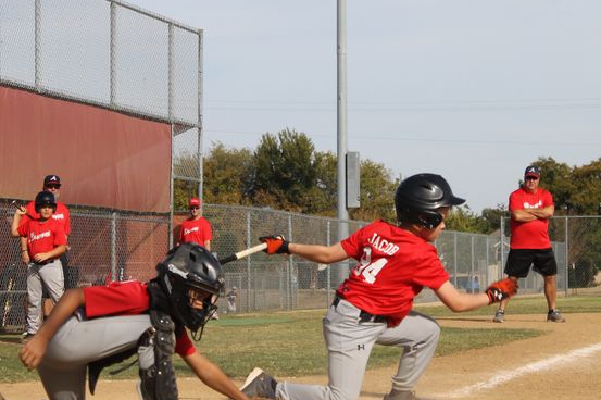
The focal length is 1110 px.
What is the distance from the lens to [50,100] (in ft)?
55.1

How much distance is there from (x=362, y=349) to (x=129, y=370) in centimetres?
399

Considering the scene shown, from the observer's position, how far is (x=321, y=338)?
1360 cm

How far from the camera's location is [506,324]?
1550 centimetres

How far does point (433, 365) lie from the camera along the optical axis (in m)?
10.0

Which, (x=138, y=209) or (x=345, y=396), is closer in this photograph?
(x=345, y=396)

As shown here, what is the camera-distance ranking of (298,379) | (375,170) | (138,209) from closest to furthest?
(298,379) → (138,209) → (375,170)

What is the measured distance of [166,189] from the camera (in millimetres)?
19756

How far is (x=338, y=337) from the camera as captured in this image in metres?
6.28

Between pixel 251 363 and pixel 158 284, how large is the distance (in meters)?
4.72

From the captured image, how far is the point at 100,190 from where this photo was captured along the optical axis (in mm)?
17986

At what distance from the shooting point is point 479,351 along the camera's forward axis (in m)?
11.3

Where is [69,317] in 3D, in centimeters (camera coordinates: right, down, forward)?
(-114, 58, 548)

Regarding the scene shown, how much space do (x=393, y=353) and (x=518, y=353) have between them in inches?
48.7

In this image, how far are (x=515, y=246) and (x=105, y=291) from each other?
9698 mm

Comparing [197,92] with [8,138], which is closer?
[8,138]

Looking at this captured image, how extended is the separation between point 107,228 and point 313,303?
7.56 meters

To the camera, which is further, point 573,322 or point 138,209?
point 138,209

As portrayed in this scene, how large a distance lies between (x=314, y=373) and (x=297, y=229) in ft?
50.7

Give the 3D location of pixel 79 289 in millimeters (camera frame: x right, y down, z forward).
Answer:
(-1114, 453, 5599)

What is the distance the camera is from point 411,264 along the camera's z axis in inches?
249

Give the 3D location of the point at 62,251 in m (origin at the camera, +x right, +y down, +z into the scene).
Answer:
(-2.85, 0.62, 13.28)

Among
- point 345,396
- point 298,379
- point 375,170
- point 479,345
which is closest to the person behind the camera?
point 345,396
